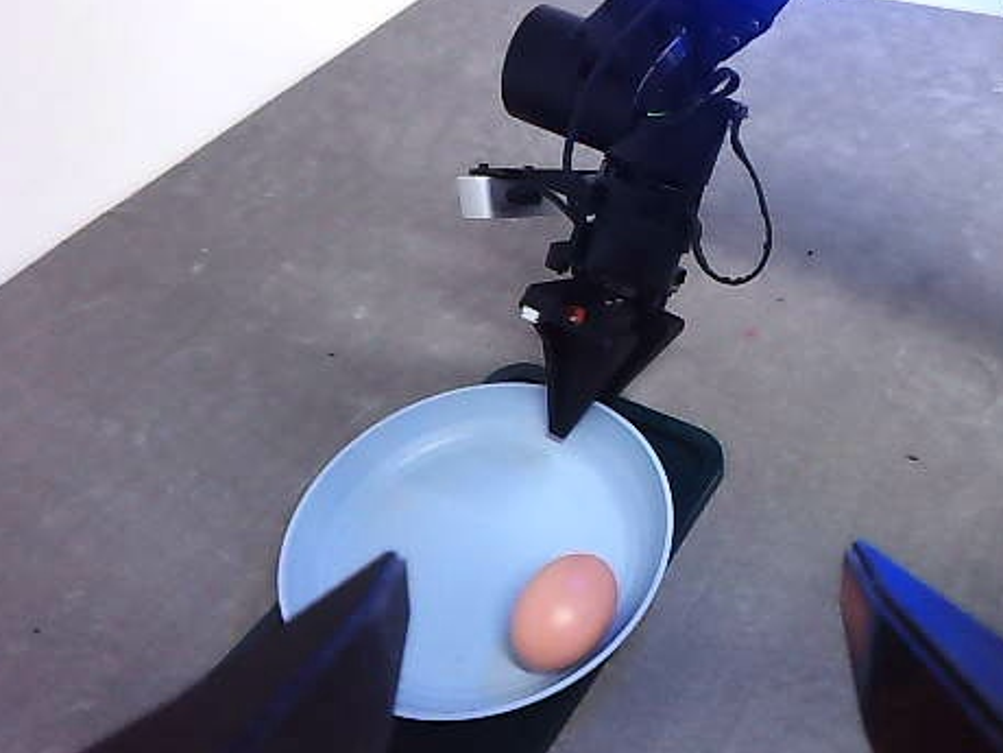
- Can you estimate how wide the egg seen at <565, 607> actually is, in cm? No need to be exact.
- 5 cm
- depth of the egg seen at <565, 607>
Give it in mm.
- 465 mm
